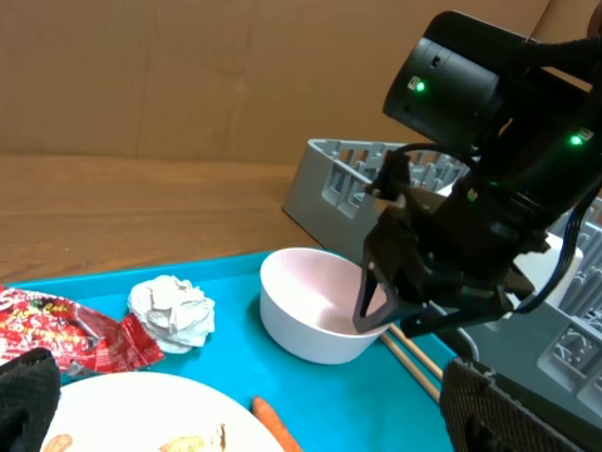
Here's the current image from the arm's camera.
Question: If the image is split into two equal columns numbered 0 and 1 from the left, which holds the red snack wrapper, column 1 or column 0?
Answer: column 0

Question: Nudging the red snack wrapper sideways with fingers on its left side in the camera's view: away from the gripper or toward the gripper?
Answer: toward the gripper

